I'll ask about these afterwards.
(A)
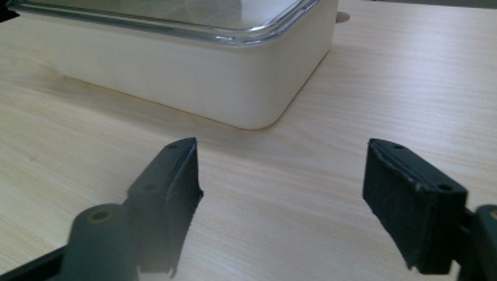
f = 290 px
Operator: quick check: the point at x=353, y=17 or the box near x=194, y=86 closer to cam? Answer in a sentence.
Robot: Looking at the point at x=353, y=17 and the box near x=194, y=86, the camera sits closer to the box near x=194, y=86.
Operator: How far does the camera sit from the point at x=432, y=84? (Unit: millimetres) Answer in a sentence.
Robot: The depth at the point at x=432, y=84 is 262 mm.
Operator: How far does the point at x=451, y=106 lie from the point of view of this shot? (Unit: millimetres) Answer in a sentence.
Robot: The distance from the camera to the point at x=451, y=106 comes out to 238 mm.
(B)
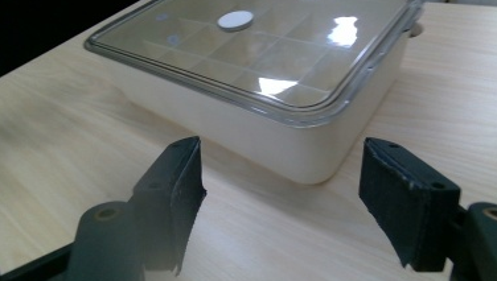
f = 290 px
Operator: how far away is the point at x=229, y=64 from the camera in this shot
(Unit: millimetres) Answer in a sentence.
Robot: In camera coordinates, the point at x=229, y=64 has a depth of 293 mm.
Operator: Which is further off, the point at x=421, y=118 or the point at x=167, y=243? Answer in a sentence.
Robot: As for the point at x=421, y=118 and the point at x=167, y=243, the farther away is the point at x=421, y=118.
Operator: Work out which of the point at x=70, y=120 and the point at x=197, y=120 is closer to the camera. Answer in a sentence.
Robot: Between the point at x=70, y=120 and the point at x=197, y=120, the one closer to the camera is the point at x=197, y=120.
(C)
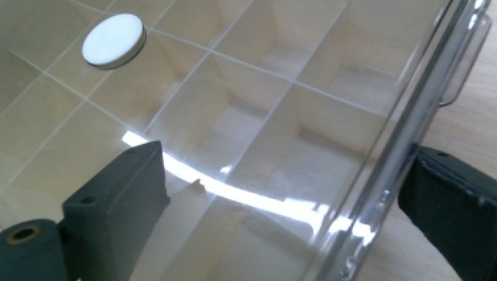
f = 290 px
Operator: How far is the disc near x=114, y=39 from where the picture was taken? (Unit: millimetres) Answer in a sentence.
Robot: The distance between the lens and the disc near x=114, y=39 is 146 mm.
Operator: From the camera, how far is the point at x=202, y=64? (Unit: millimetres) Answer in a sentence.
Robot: The distance from the camera to the point at x=202, y=64 comes out to 168 mm.
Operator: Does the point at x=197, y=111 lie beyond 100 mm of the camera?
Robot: yes
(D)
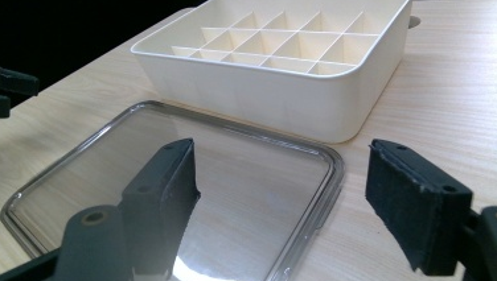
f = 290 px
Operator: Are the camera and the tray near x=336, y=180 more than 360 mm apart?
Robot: no
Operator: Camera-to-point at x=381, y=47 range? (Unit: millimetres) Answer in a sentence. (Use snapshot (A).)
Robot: The point at x=381, y=47 appears at a camera distance of 326 mm.
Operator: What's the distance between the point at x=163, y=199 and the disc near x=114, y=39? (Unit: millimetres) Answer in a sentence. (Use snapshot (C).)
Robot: The vector from the point at x=163, y=199 to the disc near x=114, y=39 has a length of 96 mm.
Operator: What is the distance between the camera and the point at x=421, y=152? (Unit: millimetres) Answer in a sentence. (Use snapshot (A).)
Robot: The point at x=421, y=152 sits 204 mm from the camera.
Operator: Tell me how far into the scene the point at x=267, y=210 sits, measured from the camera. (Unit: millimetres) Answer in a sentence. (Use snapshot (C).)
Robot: The distance between the lens and the point at x=267, y=210 is 165 mm.
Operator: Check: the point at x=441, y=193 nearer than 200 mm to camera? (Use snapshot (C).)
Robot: yes
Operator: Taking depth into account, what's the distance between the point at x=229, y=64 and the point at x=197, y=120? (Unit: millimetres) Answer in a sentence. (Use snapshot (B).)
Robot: As the crow flies, the point at x=229, y=64 to the point at x=197, y=120 is 71 mm.
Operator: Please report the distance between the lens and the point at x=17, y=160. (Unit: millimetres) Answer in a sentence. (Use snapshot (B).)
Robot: Seen from the camera, the point at x=17, y=160 lies at a depth of 333 mm.
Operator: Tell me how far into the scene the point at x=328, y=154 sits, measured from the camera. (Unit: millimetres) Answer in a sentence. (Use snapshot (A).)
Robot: Judging by eye, the point at x=328, y=154 is 209 mm from the camera.
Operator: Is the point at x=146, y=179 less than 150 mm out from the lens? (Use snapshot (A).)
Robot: yes
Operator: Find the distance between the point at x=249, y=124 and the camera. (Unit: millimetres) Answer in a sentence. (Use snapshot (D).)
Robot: The camera is separated from the point at x=249, y=124 by 310 mm.
